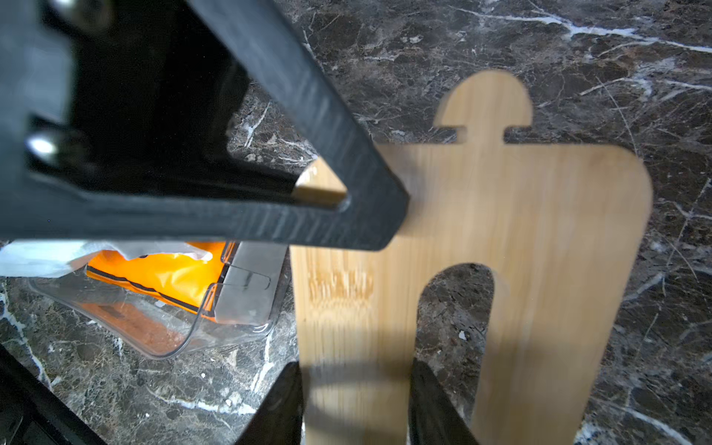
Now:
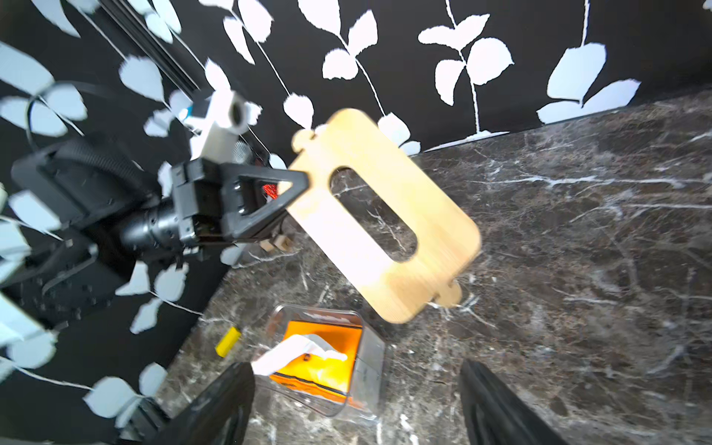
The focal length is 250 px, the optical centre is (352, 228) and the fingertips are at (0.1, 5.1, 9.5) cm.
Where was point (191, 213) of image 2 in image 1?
out of view
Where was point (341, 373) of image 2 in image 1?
[201, 280]
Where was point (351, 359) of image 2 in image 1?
[219, 262]
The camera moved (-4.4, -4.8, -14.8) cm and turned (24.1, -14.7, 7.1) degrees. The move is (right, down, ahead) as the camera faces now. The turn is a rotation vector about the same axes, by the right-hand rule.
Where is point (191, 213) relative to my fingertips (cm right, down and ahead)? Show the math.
Match in image 1: out of view, so can't triangulate
Depth by eye ≈ 20.4 cm
Right of the camera = (x - centre x) · depth / focal length = (191 - 352) · 20.4 / 250 = -13.1 cm
Down from the camera = (y - centre y) · depth / focal length = (213 - 228) · 20.4 / 250 = -1.2 cm
From the fingertips = (right, down, depth) - fingertips = (-13.1, -1.2, 20.4) - (0.1, 5.1, 9.5) = (-13.2, -6.3, 10.9) cm
Between the fingers? no
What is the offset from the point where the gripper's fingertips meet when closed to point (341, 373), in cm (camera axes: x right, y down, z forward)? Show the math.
Match in image 1: (201, 280)
Lens distortion: small
Without the rotation = (201, 280) rotated by (-24.1, 14.7, -7.1) degrees = (272, 411)
Parallax in x = 272 - 341 = -69 px
Pixels from centre = 272 - 352 = -80 px
Depth = (focal length · move right - pixels from centre · move ahead) / parallax = (250 · (-4.4) - (-80) · (-14.8)) / (-69) = (-1100 - 1184) / (-69) = -2284 / (-69) = 33.1 cm
Right of the camera ≈ -1.5 cm
Down from the camera ≈ 17.9 cm
From the fingertips = (right, down, depth) - fingertips = (-1.5, 17.9, 33.1) - (0.1, 5.1, 9.5) = (-1.6, 12.8, 23.6) cm
Between the fingers? no
